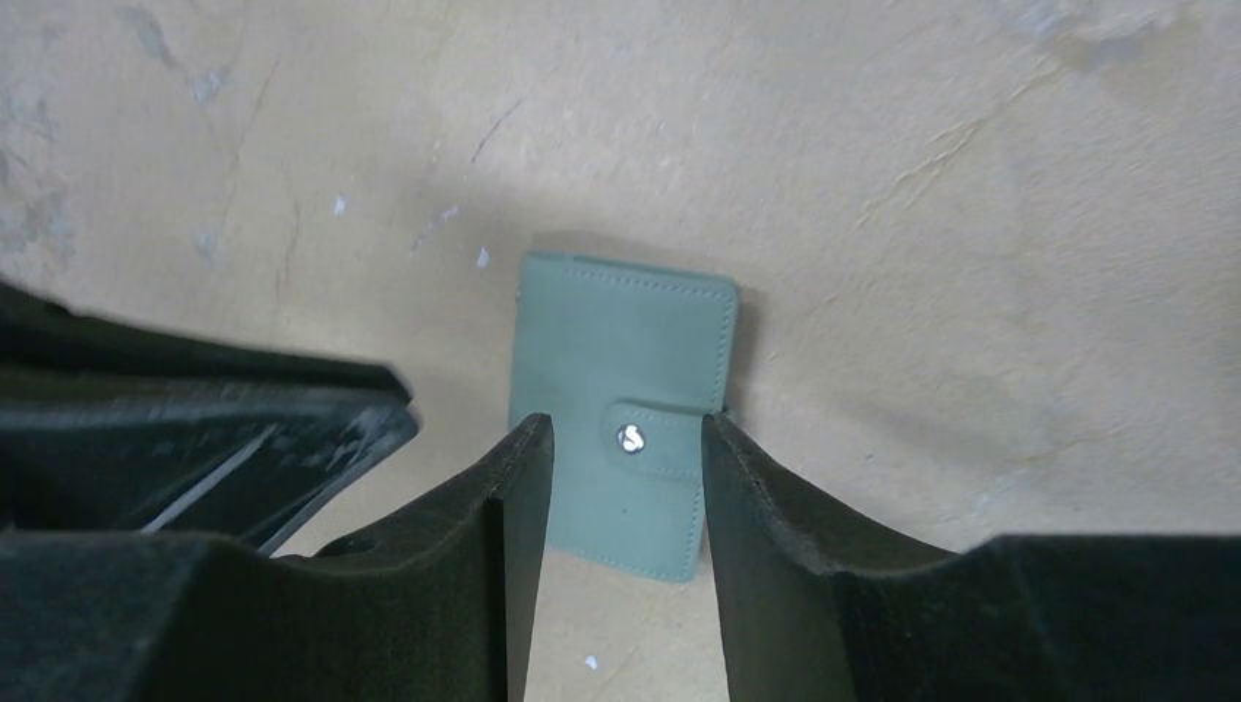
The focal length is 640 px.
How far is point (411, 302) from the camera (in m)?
0.253
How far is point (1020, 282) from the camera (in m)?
0.176
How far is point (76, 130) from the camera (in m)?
0.308
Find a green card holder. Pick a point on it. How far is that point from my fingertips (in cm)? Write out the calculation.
Where the fingertips would meet: pixel (625, 426), depth ≈ 15.0 cm
Green card holder: pixel (622, 340), depth ≈ 20.4 cm
Ahead = object depth − fingertip depth = 20.4 − 15.0 = 5.4 cm
Right of the fingertips ≈ -0.2 cm
Down from the fingertips ≈ -2.2 cm
Distance = √(ahead² + right² + down²) = √(5.4² + (-0.2)² + (-2.2)²) = 5.8 cm
